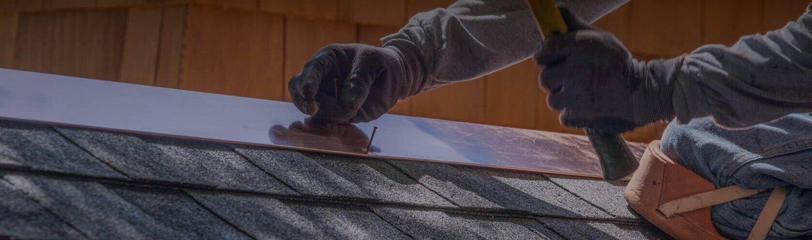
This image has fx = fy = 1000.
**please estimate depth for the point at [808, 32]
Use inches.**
47.9 inches

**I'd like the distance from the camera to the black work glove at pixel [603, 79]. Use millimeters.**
1273 millimeters

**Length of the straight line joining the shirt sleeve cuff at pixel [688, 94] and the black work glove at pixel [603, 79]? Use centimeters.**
10.8 centimeters

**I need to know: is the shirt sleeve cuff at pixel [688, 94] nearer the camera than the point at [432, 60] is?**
Yes

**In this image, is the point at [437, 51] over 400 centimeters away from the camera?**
No

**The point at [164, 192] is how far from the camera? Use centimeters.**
110.7 centimeters

